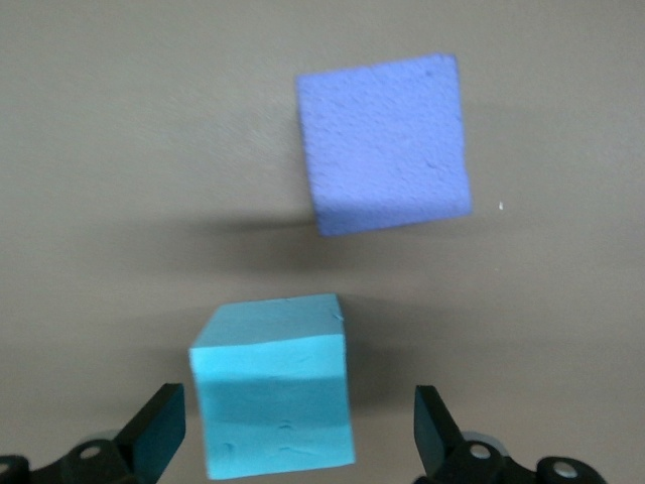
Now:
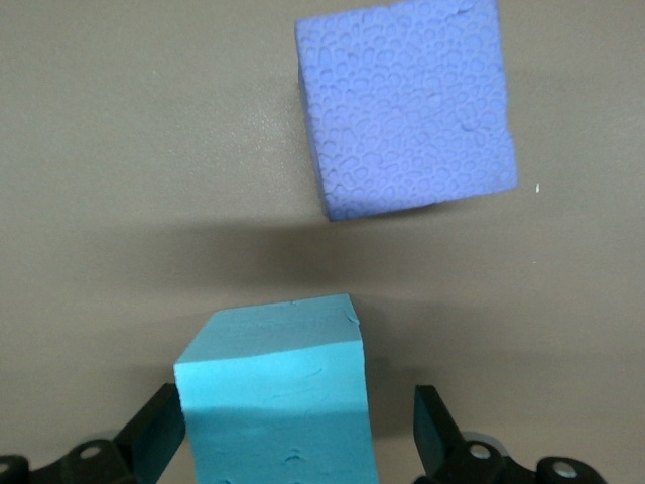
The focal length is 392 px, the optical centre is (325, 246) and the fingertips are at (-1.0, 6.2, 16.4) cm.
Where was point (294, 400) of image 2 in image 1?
[287, 381]
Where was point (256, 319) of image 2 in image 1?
[256, 313]
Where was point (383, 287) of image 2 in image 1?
[366, 288]
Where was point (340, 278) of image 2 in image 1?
[330, 279]
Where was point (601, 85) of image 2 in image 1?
[557, 119]
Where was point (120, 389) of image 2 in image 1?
[138, 369]
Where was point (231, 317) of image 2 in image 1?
[235, 310]
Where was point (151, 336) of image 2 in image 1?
[166, 324]
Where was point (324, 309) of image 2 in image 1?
[313, 306]
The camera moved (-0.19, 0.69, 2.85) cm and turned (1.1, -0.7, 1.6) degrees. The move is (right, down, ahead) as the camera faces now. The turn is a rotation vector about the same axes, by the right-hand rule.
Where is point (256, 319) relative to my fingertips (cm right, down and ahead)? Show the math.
Match in image 1: (256, 313)
Lens distortion: small
Corrected for the turn = (256, 313) rotated by (-1.1, 0.7, -1.6) degrees = (263, 322)
Shift in x = 263 − 256 = 7 px, too small to triangulate
Depth by eye ≈ 16.3 cm
Right of the camera = (x − centre x) × depth / focal length = (256 − 325) × 16.3 / 392 = -2.9 cm
Down from the camera = (y − centre y) × depth / focal length = (319 − 246) × 16.3 / 392 = 3.0 cm
Offset = (right, down, depth) − fingertips = (-2.9, 3.0, 16.3) − (-1.0, 6.2, 16.4) = (-1.9, -3.2, -0.1) cm
Between the fingers? no
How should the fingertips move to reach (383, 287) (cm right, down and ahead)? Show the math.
Match in image 1: (366, 288)
Lens distortion: small
Corrected for the turn = (366, 288) rotated by (-1.1, 0.7, -1.6) degrees = (372, 294)
Shift in x = 372 − 383 = -11 px
Pixels from centre = 372 − 325 = 47 px
Depth = (focal length × move right − pixels from centre × move ahead) / shift = (392 × (-0.19) − 47 × 2.85) / (-11) = (-74.48 − 133.95) / (-11) = -208.43 / (-11) = 18.9 cm
Right of the camera = (x − centre x) × depth / focal length = (383 − 325) × 18.9 / 392 = 2.8 cm
Down from the camera = (y − centre y) × depth / focal length = (287 − 246) × 18.9 / 392 = 2.0 cm
Offset = (right, down, depth) − fingertips = (2.8, 2.0, 18.9) − (-1.0, 6.2, 16.4) = (3.8, -4.2, 2.5) cm
Between the fingers? no
